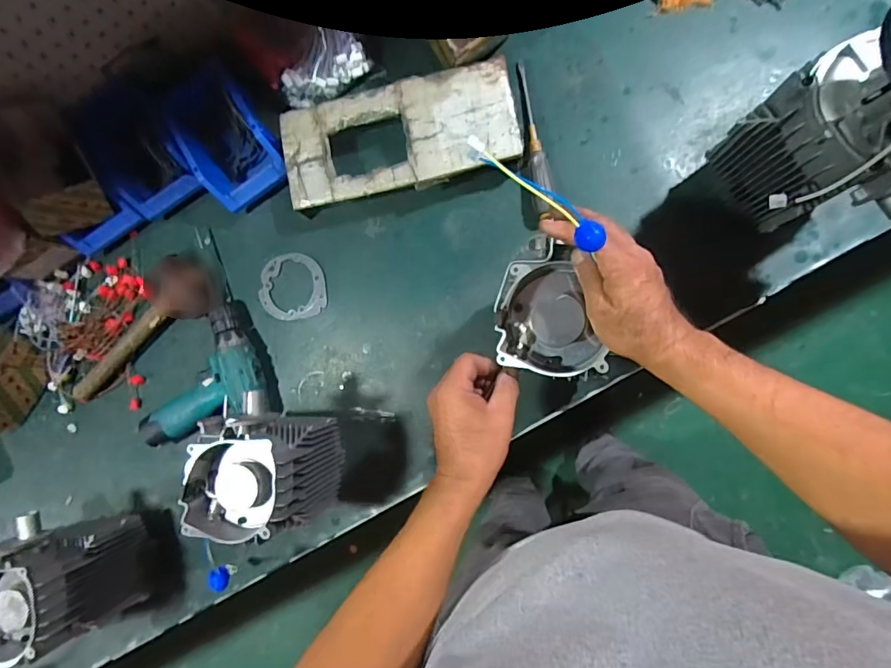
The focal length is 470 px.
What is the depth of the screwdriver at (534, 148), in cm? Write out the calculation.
Opposite edges: (519, 62), (543, 214)
True span parallel to the image plane ≈ 20.9 cm
Span in pixels = sqrt((543 - 519)^2 + (214 - 62)^2) = 154 px
Depth = focal length * true span / span in pixels = 470 * 20.9 / 154 = 63.8 cm
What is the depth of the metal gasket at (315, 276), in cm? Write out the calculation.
Opposite edges: (258, 293), (327, 293)
True span parallel to the image plane ≈ 10.6 cm
Span in pixels = 327 - 258 = 69 px
Depth = focal length * true span / span in pixels = 470 * 10.6 / 69 = 72.2 cm
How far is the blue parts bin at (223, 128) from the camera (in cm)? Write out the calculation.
Opposite edges: (180, 84), (265, 197)
True span parallel to the image plane ≈ 20.9 cm
Span in pixels = sqrt((265 - 180)^2 + (197 - 84)^2) = 141 px
Depth = focal length * true span / span in pixels = 470 * 20.9 / 141 = 69.7 cm
